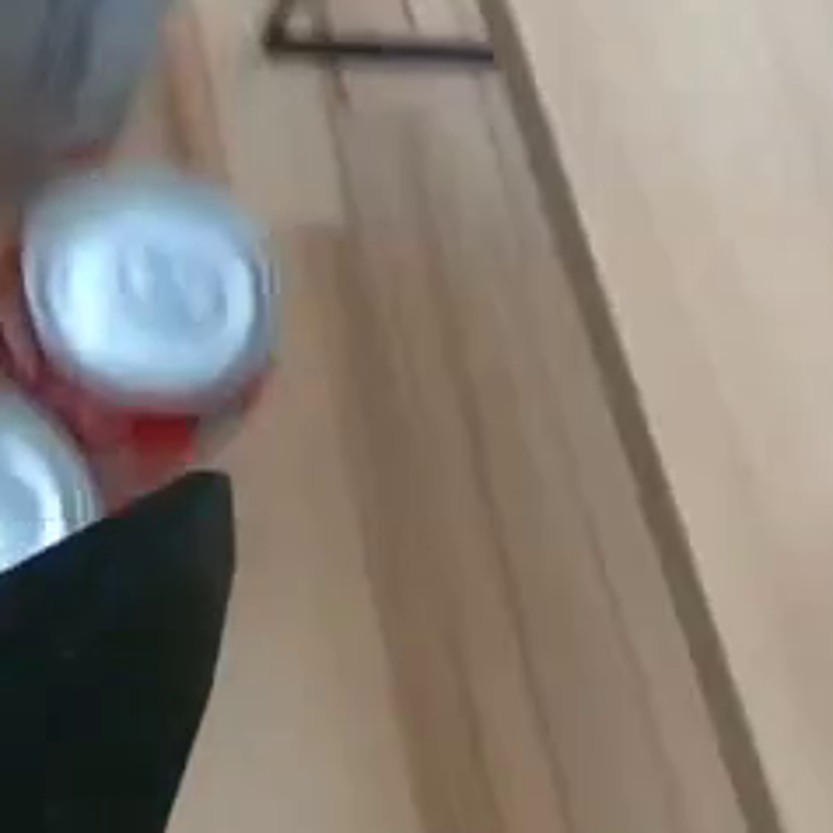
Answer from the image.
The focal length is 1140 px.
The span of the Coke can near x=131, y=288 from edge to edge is 0.061 metres.
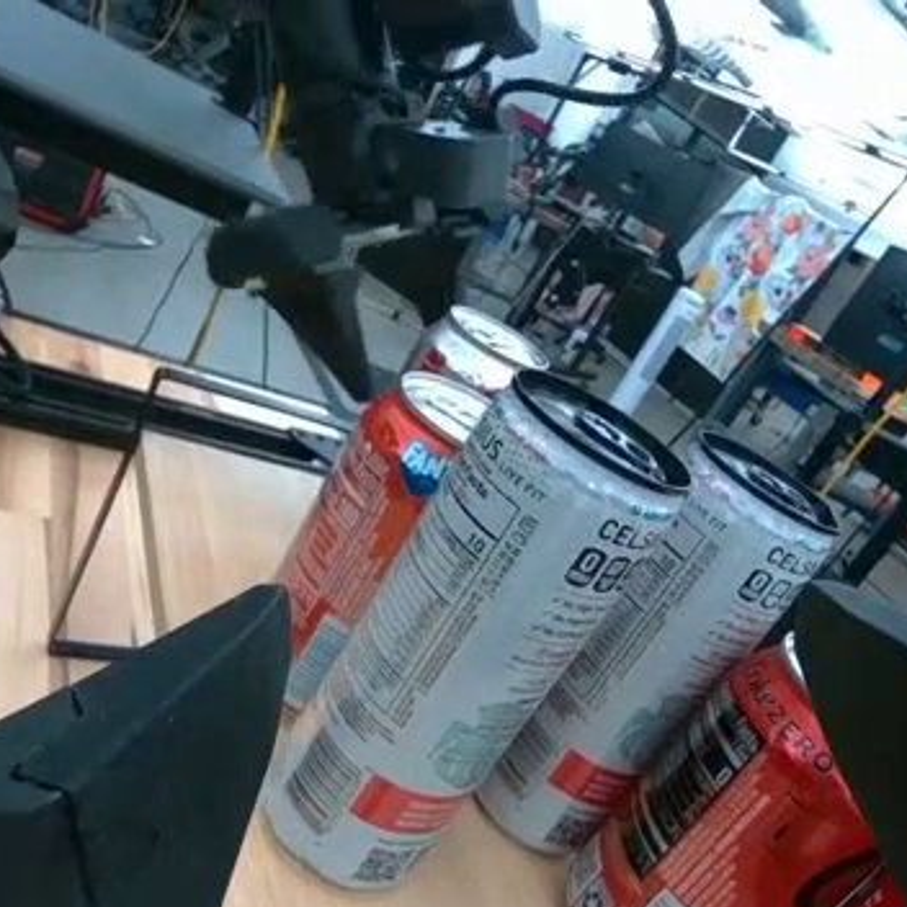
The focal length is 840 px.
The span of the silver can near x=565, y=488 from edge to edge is 0.051 metres.
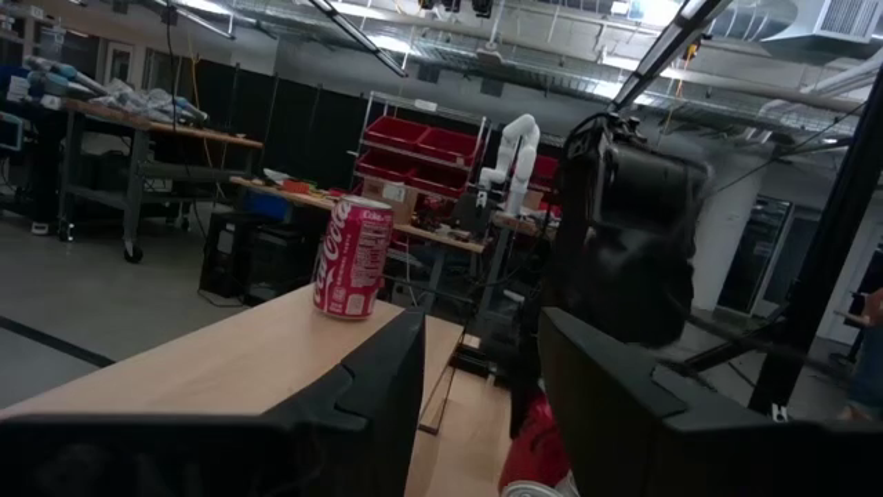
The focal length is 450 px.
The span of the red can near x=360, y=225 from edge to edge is 0.066 metres.
